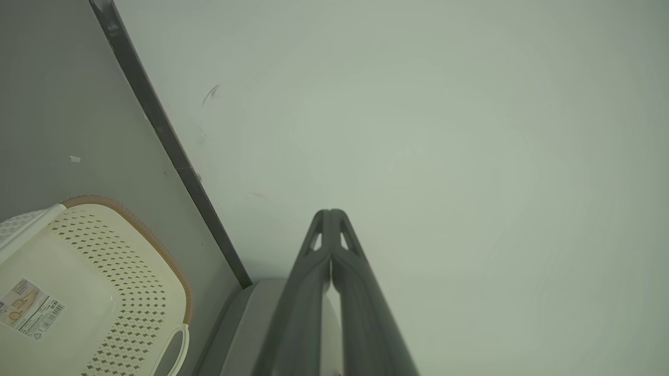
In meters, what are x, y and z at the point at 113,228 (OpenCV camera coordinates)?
(-0.300, 0.066, 0.337)

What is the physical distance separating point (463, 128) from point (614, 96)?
0.236m

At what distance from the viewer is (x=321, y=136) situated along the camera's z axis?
20.78 inches

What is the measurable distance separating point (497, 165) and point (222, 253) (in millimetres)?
756

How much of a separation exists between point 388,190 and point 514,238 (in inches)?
12.67

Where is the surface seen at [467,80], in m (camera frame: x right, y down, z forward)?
(0.227, -0.170, 0.424)

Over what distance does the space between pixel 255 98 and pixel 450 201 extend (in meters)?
0.466

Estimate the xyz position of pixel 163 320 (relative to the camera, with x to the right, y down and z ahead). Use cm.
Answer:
(-28.4, 23.5, 41.4)

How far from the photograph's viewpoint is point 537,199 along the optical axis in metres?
0.523

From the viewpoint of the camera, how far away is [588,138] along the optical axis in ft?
1.431

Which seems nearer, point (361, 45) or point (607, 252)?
point (361, 45)

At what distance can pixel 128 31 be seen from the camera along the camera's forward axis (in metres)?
0.442

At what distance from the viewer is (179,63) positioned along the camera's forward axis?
1.547 ft

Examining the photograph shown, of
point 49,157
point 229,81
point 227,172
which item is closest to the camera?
point 49,157

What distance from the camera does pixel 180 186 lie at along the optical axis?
1.991ft

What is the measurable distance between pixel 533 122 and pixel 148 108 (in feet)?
2.429

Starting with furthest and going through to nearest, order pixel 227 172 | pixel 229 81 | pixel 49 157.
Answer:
1. pixel 227 172
2. pixel 229 81
3. pixel 49 157

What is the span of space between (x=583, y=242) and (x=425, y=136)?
1.546 feet

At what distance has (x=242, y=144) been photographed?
1.844 ft

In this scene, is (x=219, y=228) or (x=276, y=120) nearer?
(x=276, y=120)

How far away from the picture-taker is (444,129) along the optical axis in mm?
482

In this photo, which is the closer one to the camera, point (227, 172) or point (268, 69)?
point (268, 69)

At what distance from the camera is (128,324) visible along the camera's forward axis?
1.338ft
